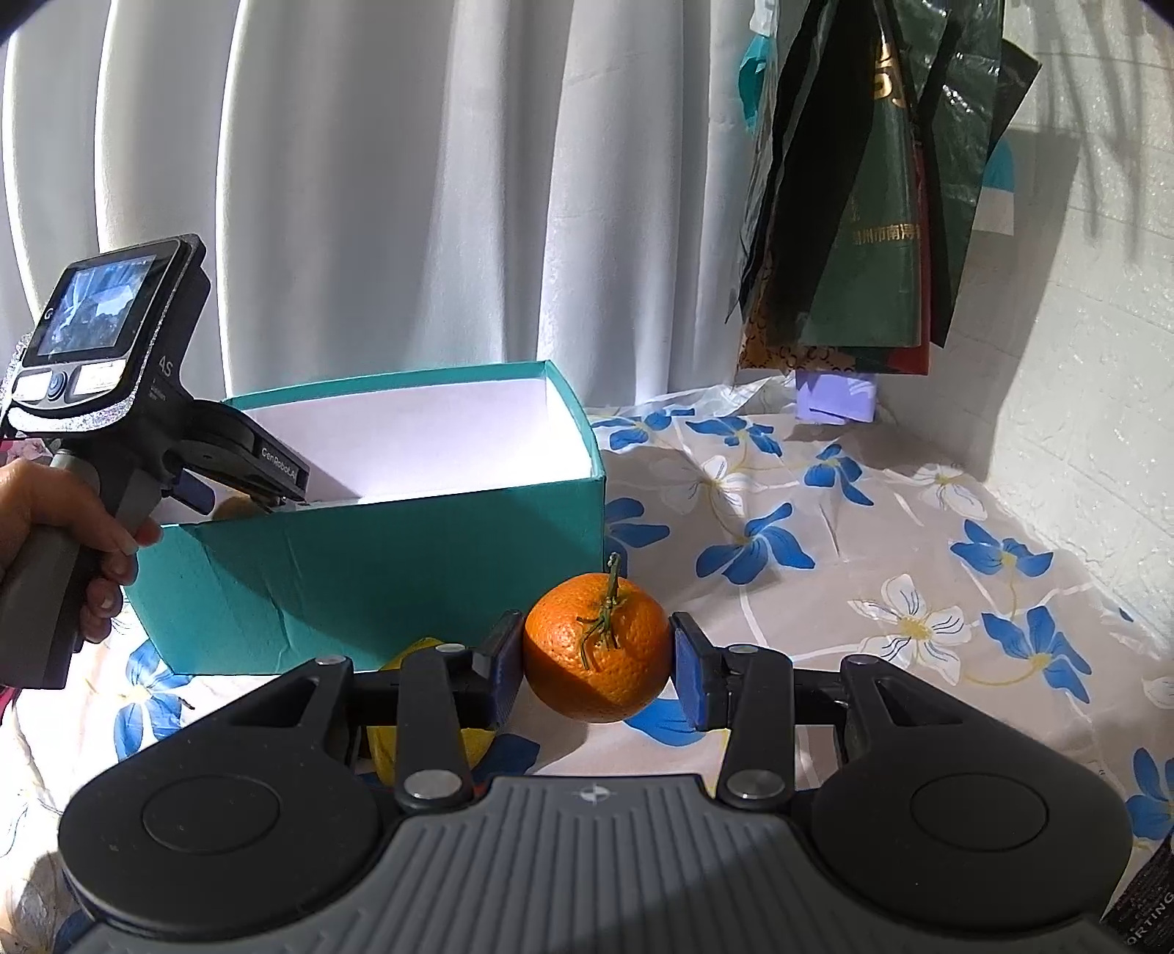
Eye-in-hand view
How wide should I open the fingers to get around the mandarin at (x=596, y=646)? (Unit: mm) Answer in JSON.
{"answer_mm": 35}
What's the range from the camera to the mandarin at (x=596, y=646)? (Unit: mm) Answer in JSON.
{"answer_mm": 116}
